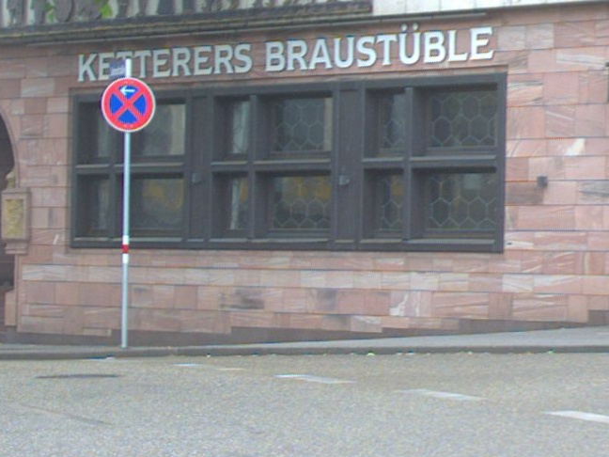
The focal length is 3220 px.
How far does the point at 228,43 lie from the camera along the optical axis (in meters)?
44.2

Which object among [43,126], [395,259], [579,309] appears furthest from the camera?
[43,126]

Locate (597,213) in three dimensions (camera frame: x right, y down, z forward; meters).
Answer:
(3.49, -0.17, 38.33)

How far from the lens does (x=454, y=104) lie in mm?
40782

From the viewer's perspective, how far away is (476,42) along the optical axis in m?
40.1

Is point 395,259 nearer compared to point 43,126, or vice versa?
point 395,259

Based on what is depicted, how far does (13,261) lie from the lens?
50603 mm

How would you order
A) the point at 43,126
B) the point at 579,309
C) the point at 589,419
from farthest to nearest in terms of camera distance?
the point at 43,126 → the point at 579,309 → the point at 589,419

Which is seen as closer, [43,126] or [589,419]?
[589,419]

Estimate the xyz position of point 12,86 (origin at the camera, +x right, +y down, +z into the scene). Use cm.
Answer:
(-435, -211, 4832)

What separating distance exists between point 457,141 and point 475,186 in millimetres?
723

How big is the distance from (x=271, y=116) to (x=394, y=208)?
130 inches

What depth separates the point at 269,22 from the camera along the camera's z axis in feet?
141

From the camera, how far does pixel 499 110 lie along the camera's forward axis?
39930 millimetres

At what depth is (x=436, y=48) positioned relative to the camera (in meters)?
40.7

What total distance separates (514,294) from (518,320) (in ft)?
1.02

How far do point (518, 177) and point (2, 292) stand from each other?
13.1 m

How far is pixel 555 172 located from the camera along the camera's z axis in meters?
38.9

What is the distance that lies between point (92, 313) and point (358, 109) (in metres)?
6.41

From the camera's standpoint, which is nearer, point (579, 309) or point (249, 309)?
point (579, 309)

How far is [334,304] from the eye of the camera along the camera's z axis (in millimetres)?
42167

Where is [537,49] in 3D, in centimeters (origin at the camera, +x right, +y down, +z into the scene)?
(283, -217, 3912)

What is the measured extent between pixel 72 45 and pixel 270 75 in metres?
4.32
